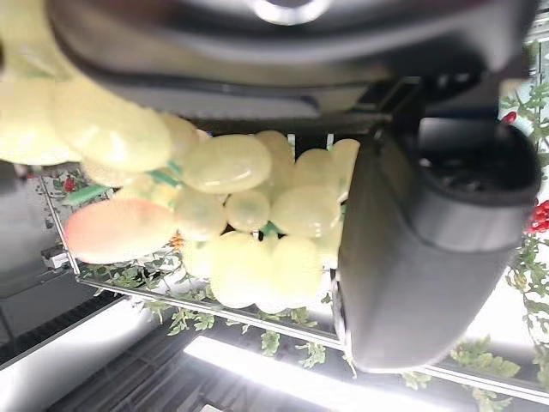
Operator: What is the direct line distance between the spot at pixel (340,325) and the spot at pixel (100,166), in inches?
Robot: 3.8 in.
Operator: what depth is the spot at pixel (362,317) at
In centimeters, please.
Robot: 7.5 cm.
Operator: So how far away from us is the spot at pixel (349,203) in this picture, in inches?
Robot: 3.0 in.
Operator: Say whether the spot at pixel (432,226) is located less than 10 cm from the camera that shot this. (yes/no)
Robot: Yes.
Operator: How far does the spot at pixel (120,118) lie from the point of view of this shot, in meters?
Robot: 0.073 m.
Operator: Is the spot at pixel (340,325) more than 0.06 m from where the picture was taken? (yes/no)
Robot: Yes.
